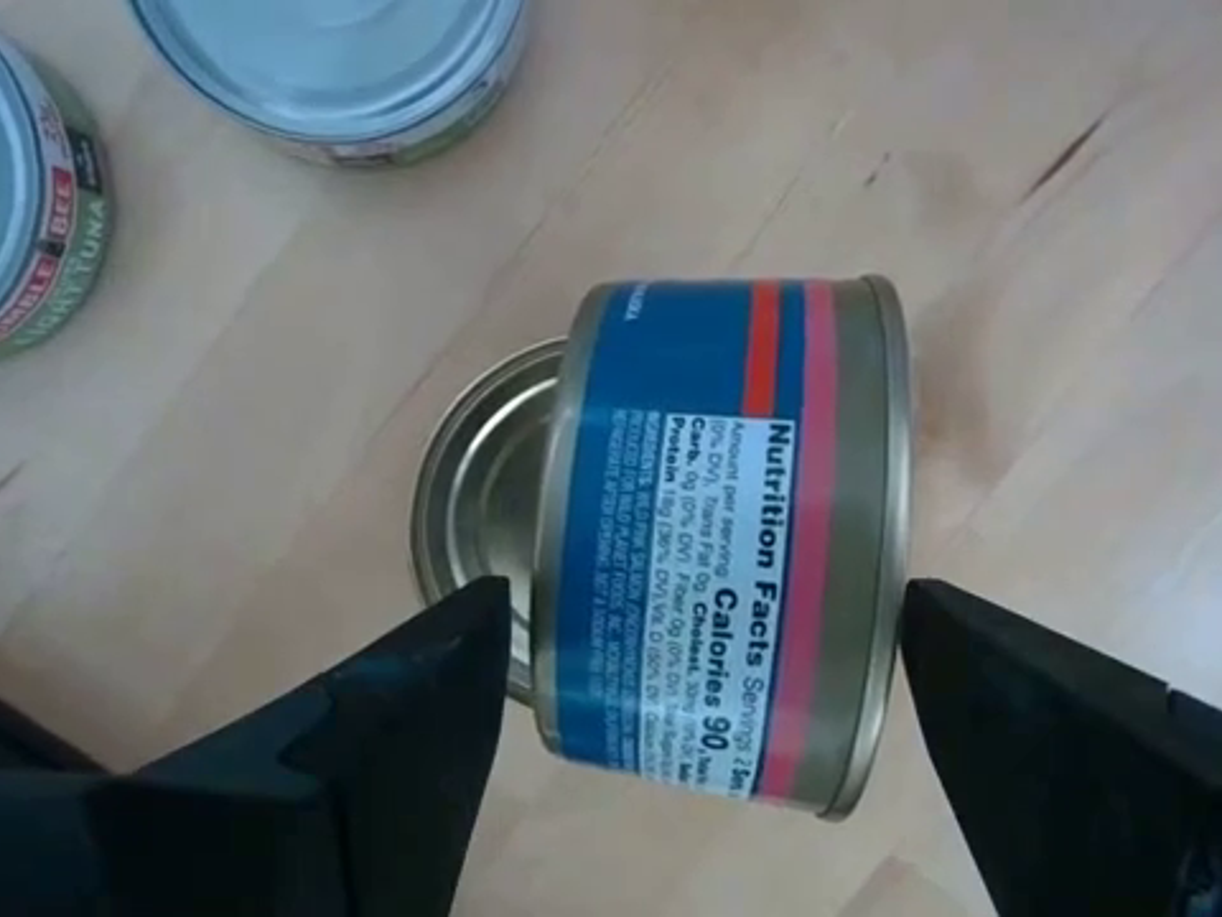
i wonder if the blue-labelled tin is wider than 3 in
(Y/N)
N
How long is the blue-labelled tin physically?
2.7 in
